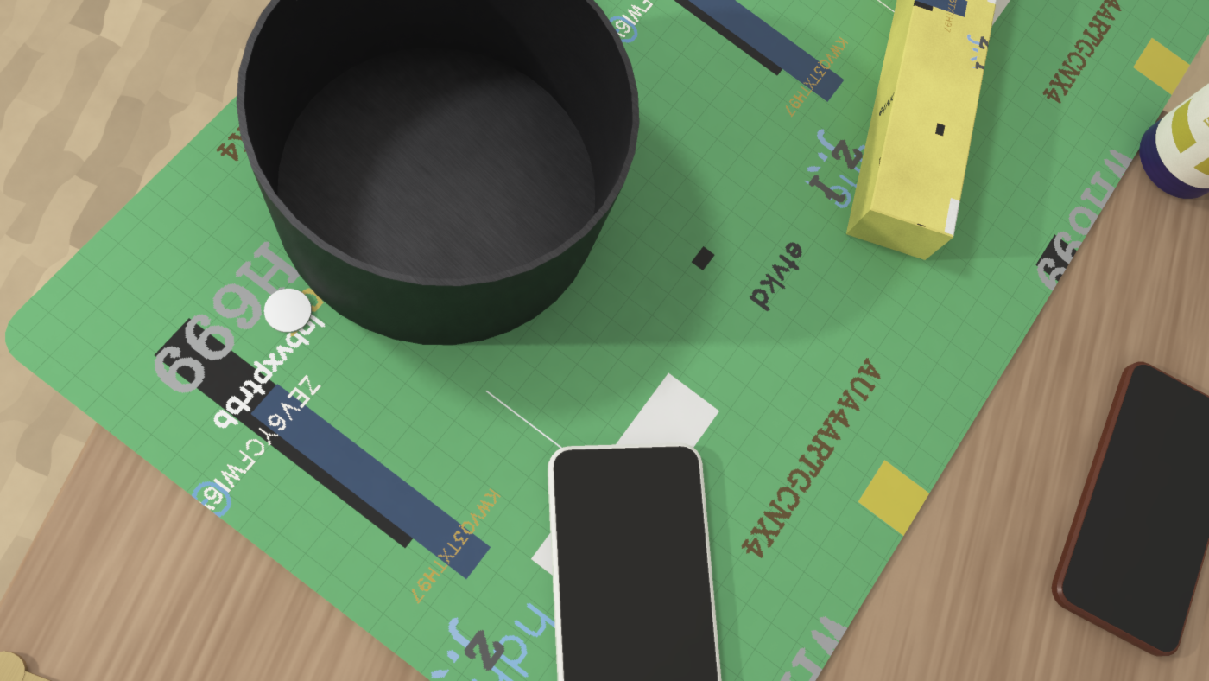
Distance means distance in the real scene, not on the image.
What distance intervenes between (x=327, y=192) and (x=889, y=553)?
0.330 m

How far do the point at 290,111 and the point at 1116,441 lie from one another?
0.454 m

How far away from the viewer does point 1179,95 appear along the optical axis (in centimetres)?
151.5

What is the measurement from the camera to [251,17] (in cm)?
132.2

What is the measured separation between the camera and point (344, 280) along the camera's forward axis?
1.525 ft

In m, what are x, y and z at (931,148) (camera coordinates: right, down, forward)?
(0.171, -0.100, 0.568)

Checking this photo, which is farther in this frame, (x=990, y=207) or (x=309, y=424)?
(x=990, y=207)

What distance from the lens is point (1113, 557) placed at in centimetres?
55.1

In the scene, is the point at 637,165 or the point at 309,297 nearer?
the point at 309,297

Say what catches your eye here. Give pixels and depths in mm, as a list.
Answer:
- pot (438,153): 556 mm

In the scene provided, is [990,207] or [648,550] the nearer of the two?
[648,550]

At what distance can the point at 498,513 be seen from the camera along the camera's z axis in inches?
20.20

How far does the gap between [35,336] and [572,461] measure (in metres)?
0.255

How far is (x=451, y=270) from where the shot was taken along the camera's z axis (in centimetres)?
53.9

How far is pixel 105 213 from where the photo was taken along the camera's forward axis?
122.5cm

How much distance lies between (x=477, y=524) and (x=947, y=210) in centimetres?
28.5

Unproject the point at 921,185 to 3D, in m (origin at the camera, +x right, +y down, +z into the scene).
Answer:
(0.163, -0.080, 0.561)

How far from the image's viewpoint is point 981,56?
59.0 centimetres
